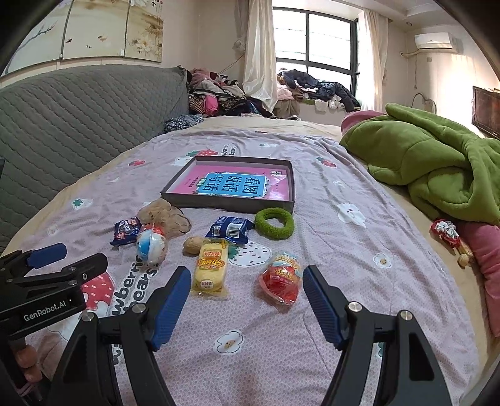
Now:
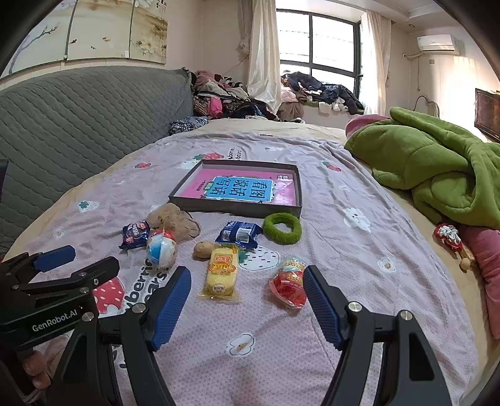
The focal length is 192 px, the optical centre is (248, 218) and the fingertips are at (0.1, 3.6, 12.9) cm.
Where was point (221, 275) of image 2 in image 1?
[209, 270]
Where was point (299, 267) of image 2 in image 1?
[289, 262]
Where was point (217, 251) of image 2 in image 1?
[206, 246]
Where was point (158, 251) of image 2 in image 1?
[147, 247]
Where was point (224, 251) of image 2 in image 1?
[213, 246]
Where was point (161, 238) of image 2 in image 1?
[151, 233]
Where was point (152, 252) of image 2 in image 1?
[141, 247]
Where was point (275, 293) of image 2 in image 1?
[264, 289]
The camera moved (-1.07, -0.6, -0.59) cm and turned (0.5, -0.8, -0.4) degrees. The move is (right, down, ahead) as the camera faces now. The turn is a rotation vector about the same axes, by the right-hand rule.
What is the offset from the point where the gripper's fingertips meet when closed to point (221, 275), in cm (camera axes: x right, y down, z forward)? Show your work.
Same point in image 1: (209, 270)
Lens distortion: small
With the camera's turn undone = (209, 270) rotated by (-0.5, 0.8, 0.4) degrees = (211, 271)
Shift in x = 211 - 221 = -10 px
Pixels from centre = 211 - 248 = -37 px
Depth = (focal length * move right - pixels from centre * move ahead) / shift = (192 * (-1.07) - (-37) * (-0.59)) / (-10) = (-205.44 - 21.83) / (-10) = -227.27 / (-10) = 22.7 cm
Right of the camera ≈ -3.3 cm
Down from the camera ≈ 7.1 cm
Offset = (right, down, depth) - fingertips = (-3.3, 7.1, 22.7) - (0.1, 3.6, 12.9) = (-3.4, 3.5, 9.8) cm
Between the fingers? no
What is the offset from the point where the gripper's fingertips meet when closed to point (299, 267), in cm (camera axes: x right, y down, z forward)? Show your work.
Same point in image 1: (289, 262)
Lens distortion: small
With the camera's turn undone = (289, 262) rotated by (-0.5, 0.8, 0.4) degrees = (292, 264)
Shift in x = 292 - 299 = -7 px, too small to triangulate
Estimated depth ≈ 22.5 cm
Right of the camera ≈ 6.2 cm
Down from the camera ≈ 6.1 cm
Offset = (right, down, depth) - fingertips = (6.2, 6.1, 22.5) - (0.1, 3.6, 12.9) = (6.1, 2.5, 9.6) cm
Between the fingers? no
